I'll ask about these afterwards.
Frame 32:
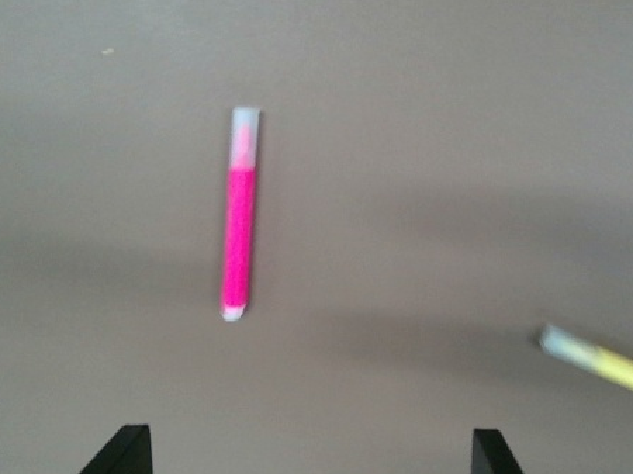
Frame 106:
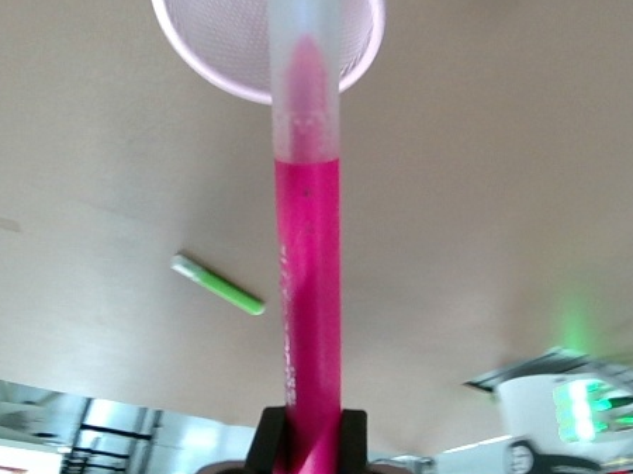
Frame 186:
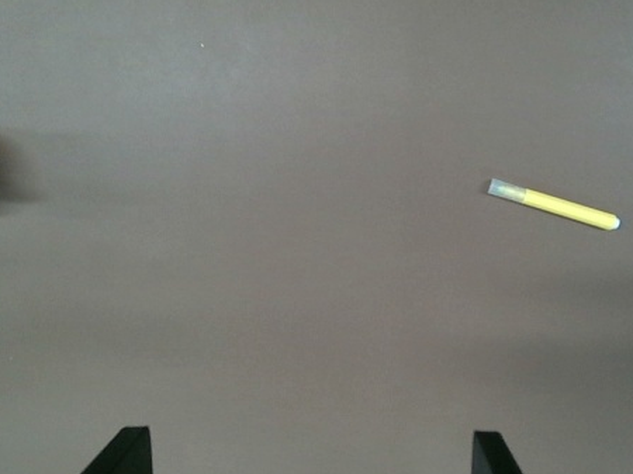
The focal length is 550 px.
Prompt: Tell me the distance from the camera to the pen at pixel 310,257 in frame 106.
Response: Approximately 124 mm.

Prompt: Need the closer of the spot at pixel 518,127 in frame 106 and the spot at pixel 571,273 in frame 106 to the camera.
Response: The spot at pixel 518,127 in frame 106.

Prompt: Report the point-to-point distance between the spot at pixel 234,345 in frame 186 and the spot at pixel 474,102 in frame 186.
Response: Approximately 368 mm.

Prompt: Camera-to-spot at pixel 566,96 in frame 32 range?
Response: Approximately 312 mm.

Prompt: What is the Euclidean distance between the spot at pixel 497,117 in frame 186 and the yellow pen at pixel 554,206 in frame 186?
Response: Approximately 105 mm.

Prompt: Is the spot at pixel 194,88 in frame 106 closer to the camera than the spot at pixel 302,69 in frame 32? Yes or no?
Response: No.

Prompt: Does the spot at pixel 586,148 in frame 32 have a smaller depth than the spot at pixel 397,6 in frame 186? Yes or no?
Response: Yes.

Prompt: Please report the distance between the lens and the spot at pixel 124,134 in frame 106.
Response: Approximately 434 mm.

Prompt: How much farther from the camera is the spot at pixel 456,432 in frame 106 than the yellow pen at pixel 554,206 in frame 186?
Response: 553 mm.

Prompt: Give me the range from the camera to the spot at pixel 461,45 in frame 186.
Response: Approximately 525 mm.

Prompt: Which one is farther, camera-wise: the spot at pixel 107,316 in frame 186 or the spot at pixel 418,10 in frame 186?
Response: The spot at pixel 107,316 in frame 186.

